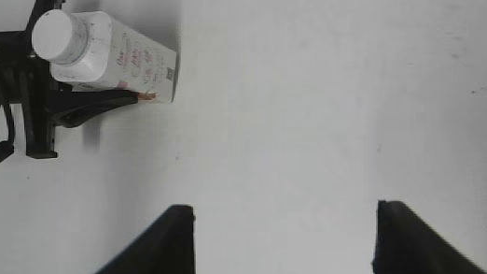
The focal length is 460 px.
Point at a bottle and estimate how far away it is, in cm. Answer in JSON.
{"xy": [93, 51], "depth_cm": 34.9}
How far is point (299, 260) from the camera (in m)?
0.387
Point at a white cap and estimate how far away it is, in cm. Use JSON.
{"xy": [60, 35], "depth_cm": 33.9}
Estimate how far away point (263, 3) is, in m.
0.434
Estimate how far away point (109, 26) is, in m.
0.353
